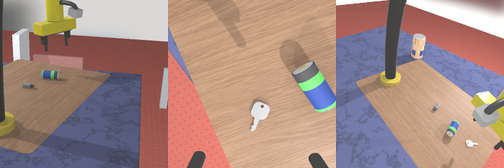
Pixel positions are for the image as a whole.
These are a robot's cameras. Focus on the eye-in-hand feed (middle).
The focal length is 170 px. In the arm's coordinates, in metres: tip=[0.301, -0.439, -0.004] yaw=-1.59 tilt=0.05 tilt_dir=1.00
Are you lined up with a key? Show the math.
Key: pixel (259, 113)
Where the gripper would land: (255, 117)
Offset right in the image ~ 0.004 m
Offset up in the image ~ 0.005 m
Image right, in the arm's axes = (cos(yaw), sin(yaw)) = (cos(-1.59), sin(-1.59)) = (-0.019, -1.000)
Image up, in the arm's axes = (-sin(yaw), cos(yaw)) = (1.000, -0.019)
Move = offset right * image right + offset up * image up = 0.004 * (-0.019, -1.000) + 0.005 * (1.000, -0.019) = (0.005, -0.004) m
Goal = tip + move = (0.301, -0.439) + (0.005, -0.004) = (0.306, -0.443) m
Distance to move = sqrt(0.005**2 + (-0.004)**2) = 0.006 m
Lined up (within 0.02 m)? 0.006 < 0.02, so yes
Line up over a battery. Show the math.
Battery: pixel (315, 86)
Where the gripper would land: (255, 117)
Offset right in the image ~ 0.059 m
Offset up in the image ~ 0.044 m
Image right, in the arm's axes = (cos(yaw), sin(yaw)) = (cos(-1.59), sin(-1.59)) = (-0.019, -1.000)
Image up, in the arm's axes = (-sin(yaw), cos(yaw)) = (1.000, -0.019)
Move = offset right * image right + offset up * image up = 0.059 * (-0.019, -1.000) + 0.044 * (1.000, -0.019) = (0.043, -0.060) m
Goal = tip + move = (0.301, -0.439) + (0.043, -0.060) = (0.344, -0.499) m
Distance to move = sqrt(0.043**2 + (-0.060)**2) = 0.074 m
Already lined up (within 0.02 m)? 0.074 >= 0.02, so no
